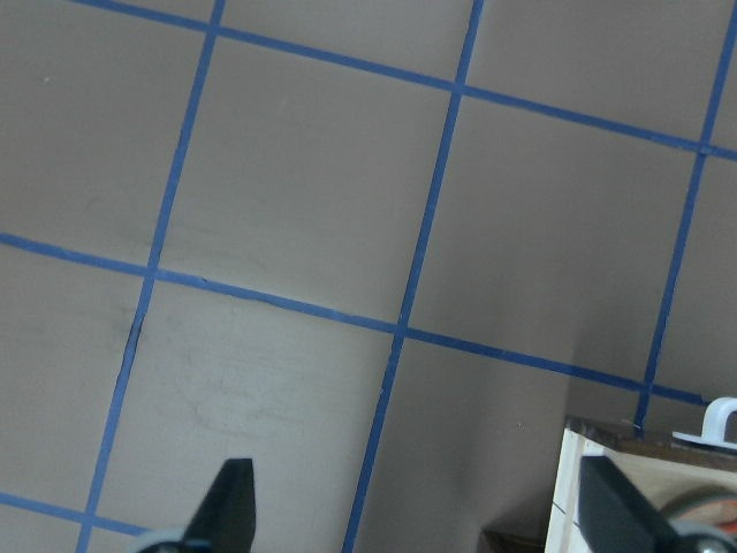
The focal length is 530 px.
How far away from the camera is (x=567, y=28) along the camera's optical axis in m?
0.517

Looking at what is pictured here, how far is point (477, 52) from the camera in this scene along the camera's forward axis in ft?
1.688

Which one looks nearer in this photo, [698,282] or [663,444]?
[663,444]

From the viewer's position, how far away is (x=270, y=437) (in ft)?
1.640

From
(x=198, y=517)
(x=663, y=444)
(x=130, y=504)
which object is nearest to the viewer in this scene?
(x=198, y=517)

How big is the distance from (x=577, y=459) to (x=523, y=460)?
0.491ft

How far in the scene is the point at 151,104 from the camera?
507mm

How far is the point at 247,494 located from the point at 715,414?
1.119 ft

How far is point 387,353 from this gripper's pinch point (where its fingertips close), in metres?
0.344

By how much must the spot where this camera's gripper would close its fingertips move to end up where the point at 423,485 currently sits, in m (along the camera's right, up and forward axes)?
(0.035, -0.139, 0.341)

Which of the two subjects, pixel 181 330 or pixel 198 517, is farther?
pixel 181 330

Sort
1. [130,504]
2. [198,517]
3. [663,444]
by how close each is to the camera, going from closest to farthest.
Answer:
[198,517], [663,444], [130,504]

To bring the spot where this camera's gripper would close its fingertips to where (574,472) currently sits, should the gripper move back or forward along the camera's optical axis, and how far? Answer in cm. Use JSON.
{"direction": "forward", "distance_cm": 20.3}

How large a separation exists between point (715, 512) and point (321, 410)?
0.322 metres

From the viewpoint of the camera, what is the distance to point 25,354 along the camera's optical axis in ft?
1.634

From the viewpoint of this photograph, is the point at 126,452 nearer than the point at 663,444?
No

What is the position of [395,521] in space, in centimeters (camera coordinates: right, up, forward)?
(2.1, -23.1, 50.0)

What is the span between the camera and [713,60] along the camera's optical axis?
0.518 metres

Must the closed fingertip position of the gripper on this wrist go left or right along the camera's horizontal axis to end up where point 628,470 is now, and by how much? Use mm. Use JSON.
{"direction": "right", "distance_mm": 172}

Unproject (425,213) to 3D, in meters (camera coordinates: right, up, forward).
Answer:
(0.050, 0.059, 0.509)

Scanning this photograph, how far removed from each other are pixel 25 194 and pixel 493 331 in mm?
462

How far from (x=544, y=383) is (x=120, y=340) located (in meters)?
0.402

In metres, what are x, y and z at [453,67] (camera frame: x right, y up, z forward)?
(0.077, 0.201, 0.514)

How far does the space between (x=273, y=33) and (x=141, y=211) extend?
8.34 inches

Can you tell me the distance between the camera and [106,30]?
509mm

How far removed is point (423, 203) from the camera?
0.509 m

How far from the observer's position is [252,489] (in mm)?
144
